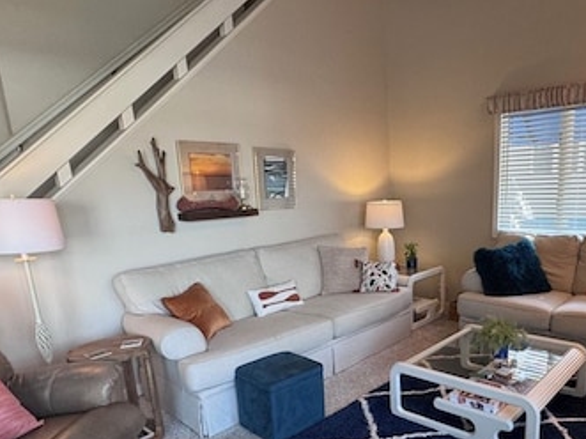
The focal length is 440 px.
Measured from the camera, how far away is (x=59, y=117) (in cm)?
390

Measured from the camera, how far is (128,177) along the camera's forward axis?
3320 millimetres

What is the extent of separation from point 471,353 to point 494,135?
2.32 m

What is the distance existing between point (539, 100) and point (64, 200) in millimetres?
3571

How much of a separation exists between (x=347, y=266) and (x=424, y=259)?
4.11 feet

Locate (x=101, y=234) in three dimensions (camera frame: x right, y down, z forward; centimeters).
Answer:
(-119, 14, 321)

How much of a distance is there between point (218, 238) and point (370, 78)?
2319mm

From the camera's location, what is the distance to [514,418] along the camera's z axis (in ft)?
6.40

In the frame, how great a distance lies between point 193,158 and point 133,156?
1.34 ft

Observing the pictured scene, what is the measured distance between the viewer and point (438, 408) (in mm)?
2209

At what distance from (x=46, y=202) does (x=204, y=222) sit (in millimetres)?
1160

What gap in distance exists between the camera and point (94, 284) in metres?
3.17

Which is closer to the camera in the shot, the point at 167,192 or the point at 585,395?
the point at 585,395

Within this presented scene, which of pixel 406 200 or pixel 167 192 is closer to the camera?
pixel 167 192

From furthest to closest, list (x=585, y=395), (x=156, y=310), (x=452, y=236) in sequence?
(x=452, y=236) → (x=156, y=310) → (x=585, y=395)

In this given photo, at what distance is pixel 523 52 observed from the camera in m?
3.77

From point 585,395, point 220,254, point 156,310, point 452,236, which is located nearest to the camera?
point 585,395

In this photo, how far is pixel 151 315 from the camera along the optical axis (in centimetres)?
291

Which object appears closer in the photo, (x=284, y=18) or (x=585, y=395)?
(x=585, y=395)

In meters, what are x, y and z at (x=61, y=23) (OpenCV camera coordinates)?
(-1.69, -1.43, 4.16)

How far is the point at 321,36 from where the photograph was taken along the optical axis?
4.32 m

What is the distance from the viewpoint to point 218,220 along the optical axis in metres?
3.70

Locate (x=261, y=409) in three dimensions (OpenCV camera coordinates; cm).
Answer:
(-16, 104, 233)
